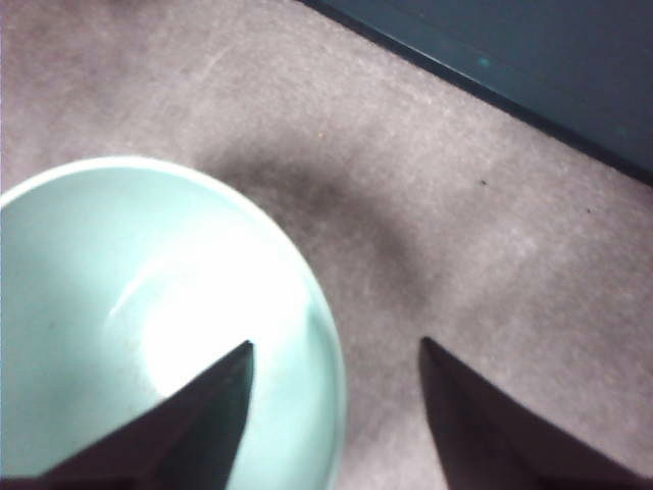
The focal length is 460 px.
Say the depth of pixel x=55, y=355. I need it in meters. 0.157m
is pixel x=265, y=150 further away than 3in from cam yes
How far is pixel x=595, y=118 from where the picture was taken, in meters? 0.148m
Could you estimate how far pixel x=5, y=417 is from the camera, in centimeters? 14.3cm
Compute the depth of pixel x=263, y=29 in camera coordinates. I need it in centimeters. 17.4cm
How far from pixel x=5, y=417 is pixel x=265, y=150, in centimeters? 12.1cm
